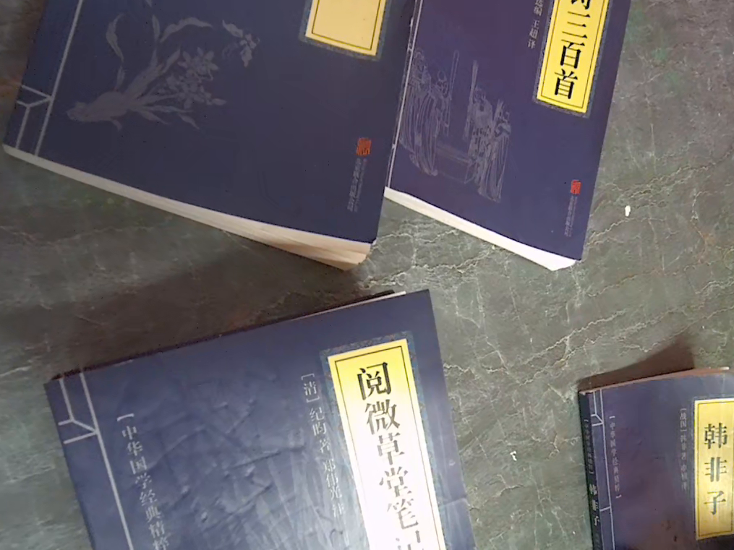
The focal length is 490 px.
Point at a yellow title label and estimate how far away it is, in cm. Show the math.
Location: (372, 374)
Opposite edges: (352, 472), (428, 455)
Span in the image = √((428 - 352)² + (472 - 455)²) = 78 px
Real span ≈ 3.0 cm
Distance from the camera = focal length · real span / span in the image = 490 · 3.0 / 78 = 18.8 cm
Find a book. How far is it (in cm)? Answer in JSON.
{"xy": [261, 449], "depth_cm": 17.1}
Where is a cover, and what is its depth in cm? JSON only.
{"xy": [212, 79], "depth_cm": 19.0}
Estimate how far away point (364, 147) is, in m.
0.201
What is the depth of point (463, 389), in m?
0.262
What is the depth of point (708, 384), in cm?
33.9
